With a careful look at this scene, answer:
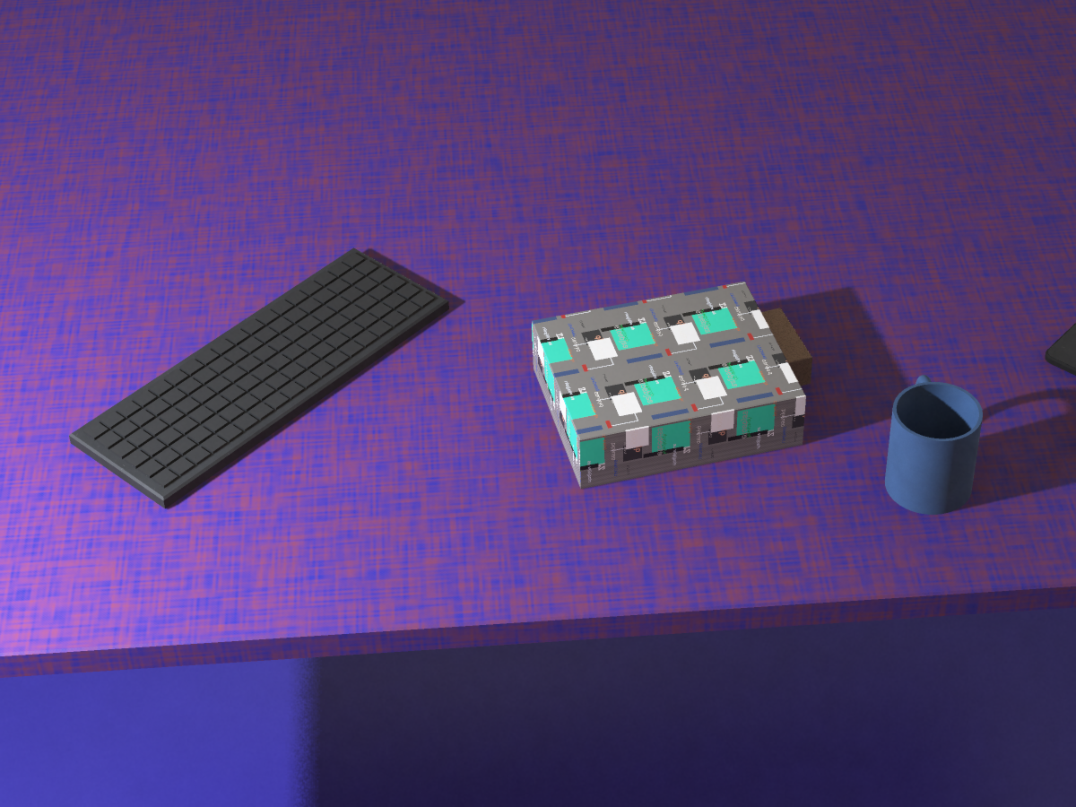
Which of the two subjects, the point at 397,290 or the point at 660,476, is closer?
the point at 660,476

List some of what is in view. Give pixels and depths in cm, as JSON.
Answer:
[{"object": "keyboard", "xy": [257, 377], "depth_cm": 197.6}, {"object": "box", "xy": [666, 384], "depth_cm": 188.7}]

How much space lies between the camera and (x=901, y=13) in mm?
2440

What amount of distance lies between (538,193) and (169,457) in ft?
1.70

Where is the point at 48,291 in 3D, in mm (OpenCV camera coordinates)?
(-479, -109, 2104)

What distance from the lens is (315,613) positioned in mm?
1775

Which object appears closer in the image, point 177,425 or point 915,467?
point 915,467

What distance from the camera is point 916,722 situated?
263.1 centimetres

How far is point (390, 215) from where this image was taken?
7.157 ft

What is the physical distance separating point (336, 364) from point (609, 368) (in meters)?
0.26

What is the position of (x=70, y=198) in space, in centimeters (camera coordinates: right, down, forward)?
(-48.3, -21.2, 221.9)

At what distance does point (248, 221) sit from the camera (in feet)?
7.15

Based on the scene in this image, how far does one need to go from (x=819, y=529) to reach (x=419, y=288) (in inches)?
18.88

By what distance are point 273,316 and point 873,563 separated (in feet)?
2.04

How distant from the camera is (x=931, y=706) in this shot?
8.691ft

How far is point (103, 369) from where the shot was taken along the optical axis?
6.608ft

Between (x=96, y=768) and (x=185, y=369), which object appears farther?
(x=96, y=768)

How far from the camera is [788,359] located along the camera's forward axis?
1.95 meters
